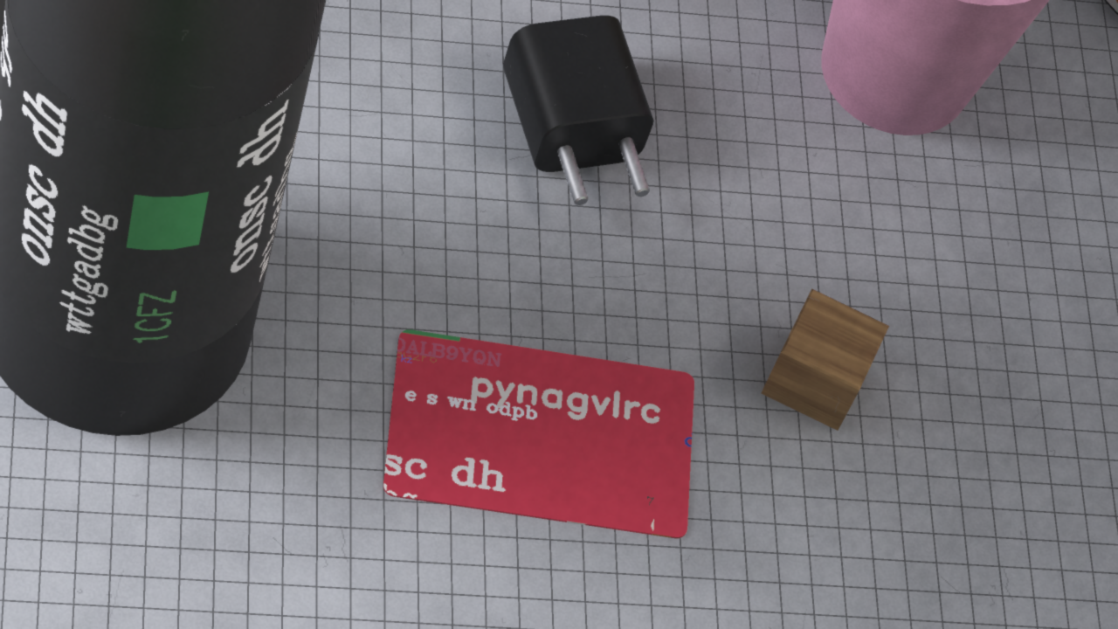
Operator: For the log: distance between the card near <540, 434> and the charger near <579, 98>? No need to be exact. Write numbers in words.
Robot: ten centimetres
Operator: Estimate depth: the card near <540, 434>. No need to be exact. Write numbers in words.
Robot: ninety-five centimetres
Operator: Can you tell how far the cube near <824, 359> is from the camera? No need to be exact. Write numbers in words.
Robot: ninety-five centimetres
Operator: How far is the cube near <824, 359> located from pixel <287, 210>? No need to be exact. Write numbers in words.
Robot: sixteen centimetres
